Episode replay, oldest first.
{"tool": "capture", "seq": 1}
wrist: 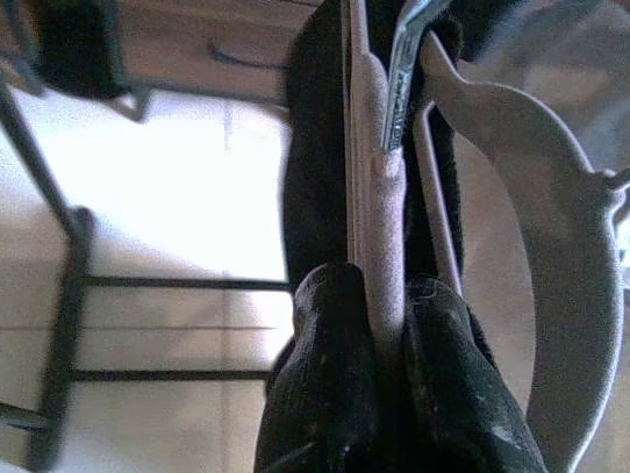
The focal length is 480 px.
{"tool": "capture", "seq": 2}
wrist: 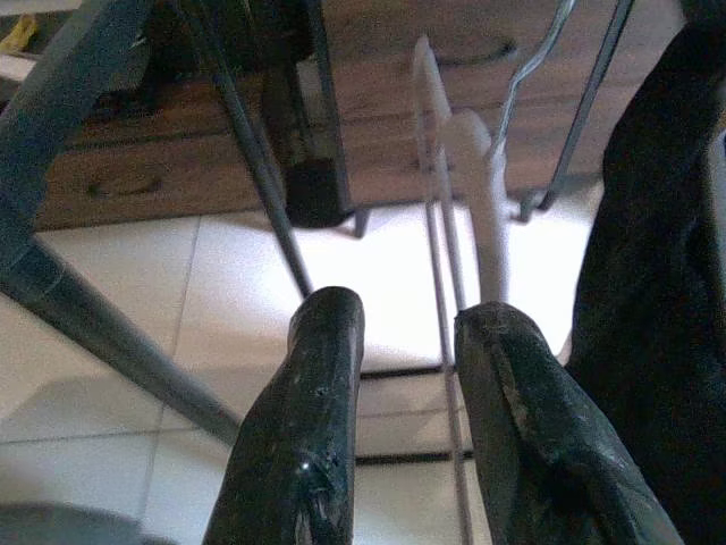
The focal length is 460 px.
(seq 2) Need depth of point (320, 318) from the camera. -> Approx. 86 mm
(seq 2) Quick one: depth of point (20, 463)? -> Approx. 854 mm
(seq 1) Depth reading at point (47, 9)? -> Approx. 840 mm
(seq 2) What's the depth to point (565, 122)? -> Approx. 828 mm
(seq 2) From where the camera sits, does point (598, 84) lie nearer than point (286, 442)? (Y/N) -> N
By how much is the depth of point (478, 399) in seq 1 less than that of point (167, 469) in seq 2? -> 767 mm
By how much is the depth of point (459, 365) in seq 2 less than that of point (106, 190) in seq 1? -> 788 mm
